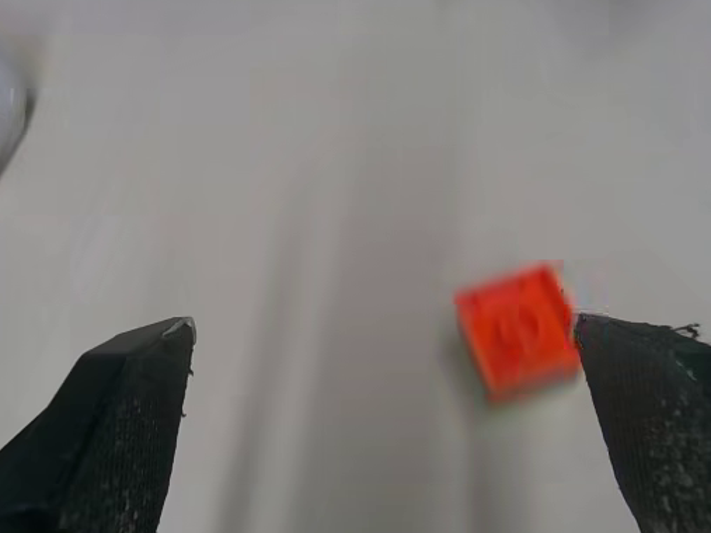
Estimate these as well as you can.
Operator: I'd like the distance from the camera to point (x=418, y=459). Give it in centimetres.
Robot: 18.6 cm
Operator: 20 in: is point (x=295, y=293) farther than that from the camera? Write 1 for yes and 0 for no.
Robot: 0
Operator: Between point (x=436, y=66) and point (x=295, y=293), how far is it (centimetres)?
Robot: 13.1 cm
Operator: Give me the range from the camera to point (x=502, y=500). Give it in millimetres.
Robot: 176 mm
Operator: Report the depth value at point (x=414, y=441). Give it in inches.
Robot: 7.5 in
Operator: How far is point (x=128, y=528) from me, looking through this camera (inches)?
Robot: 2.7 in
